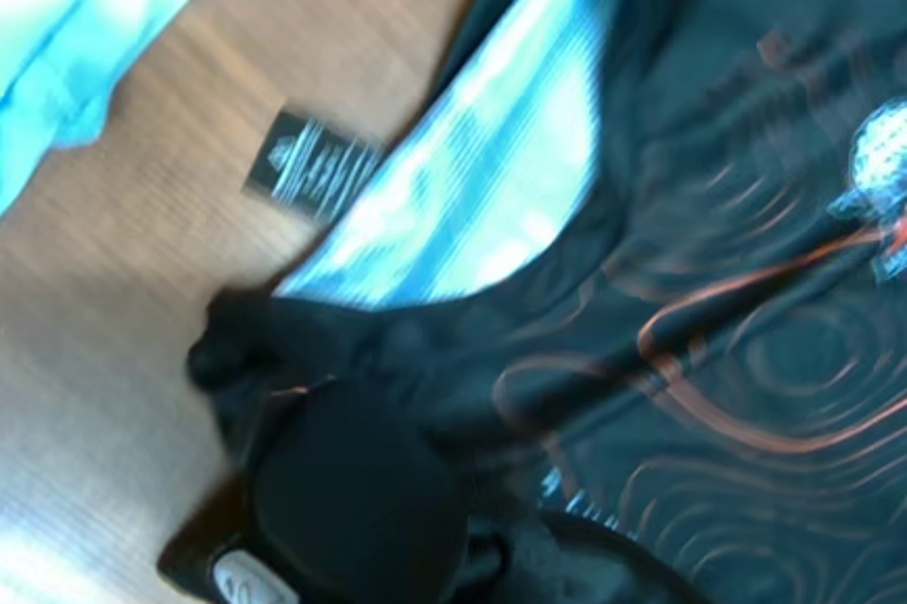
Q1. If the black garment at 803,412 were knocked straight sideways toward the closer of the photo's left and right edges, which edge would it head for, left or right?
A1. Right

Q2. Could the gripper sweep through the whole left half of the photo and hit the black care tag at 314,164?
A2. Yes

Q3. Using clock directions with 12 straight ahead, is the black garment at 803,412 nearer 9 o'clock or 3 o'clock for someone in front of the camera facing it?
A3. 9 o'clock

